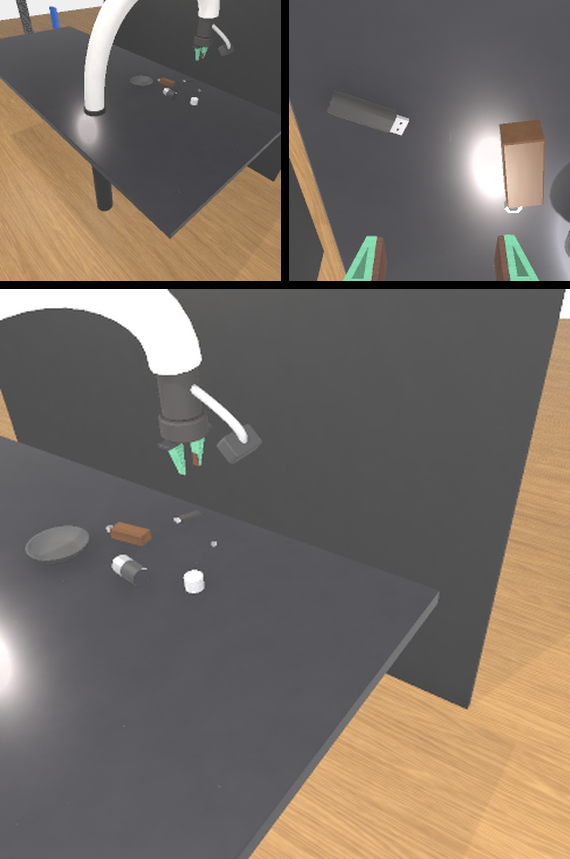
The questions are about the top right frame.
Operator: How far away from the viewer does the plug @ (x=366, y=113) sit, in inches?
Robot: 10.4 in
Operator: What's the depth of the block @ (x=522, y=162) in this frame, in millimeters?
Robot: 276 mm
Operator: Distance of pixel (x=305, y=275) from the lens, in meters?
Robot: 1.396 m
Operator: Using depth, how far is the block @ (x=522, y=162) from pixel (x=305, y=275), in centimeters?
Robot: 129.3 cm
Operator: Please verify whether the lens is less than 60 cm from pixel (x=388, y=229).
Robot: Yes
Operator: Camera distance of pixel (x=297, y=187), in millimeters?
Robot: 1315 mm
